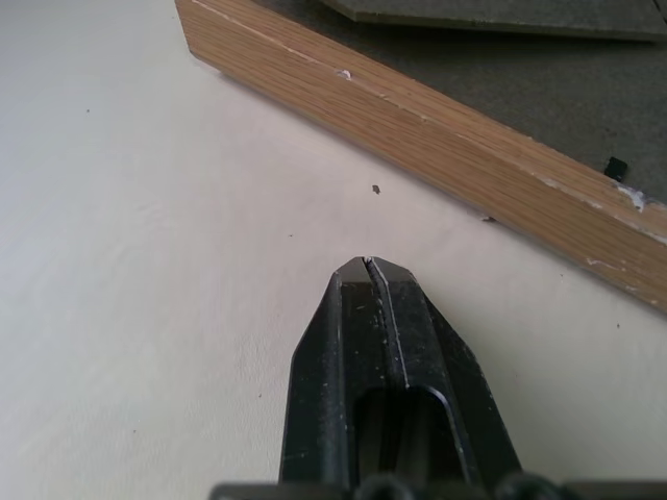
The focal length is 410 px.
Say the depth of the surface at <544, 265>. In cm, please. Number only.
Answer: 11.6
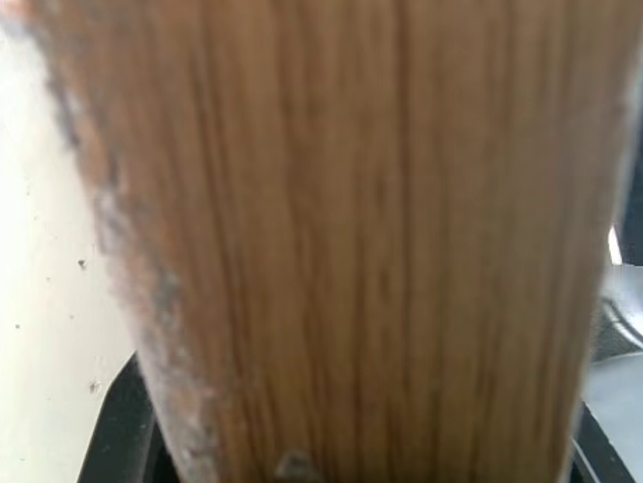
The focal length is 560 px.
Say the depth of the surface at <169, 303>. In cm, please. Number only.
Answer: 5.3
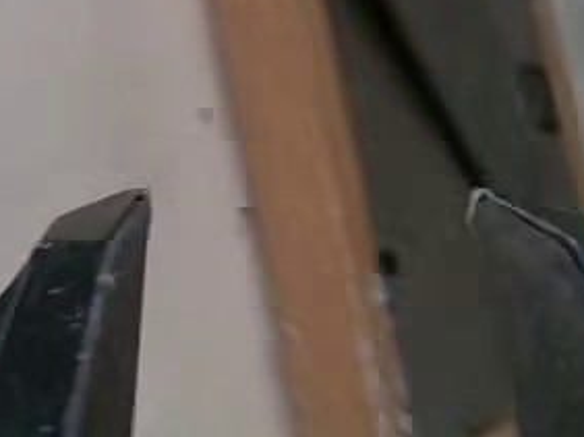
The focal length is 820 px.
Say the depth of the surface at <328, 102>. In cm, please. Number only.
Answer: 16.4
